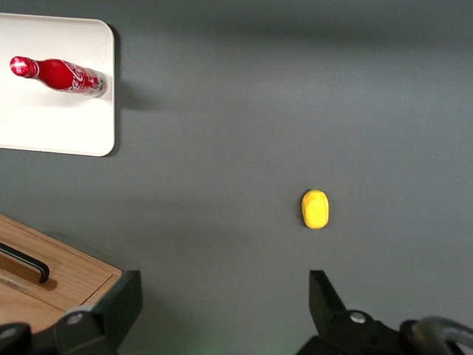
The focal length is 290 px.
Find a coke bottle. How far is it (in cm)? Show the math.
Position in the image: (63, 75)
Edges: (54, 90), (62, 60)
Apparent size = √((62 − 54)² + (90 − 60)²) = 31 px
Real size ≈ 5.0 cm
Depth = focal length × real size / apparent size = 290 × 5.0 / 31 = 46.8 cm
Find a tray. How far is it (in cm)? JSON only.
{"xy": [52, 122], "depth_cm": 59.6}
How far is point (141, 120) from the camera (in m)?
0.586
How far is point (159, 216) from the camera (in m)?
0.623
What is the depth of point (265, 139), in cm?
57.7
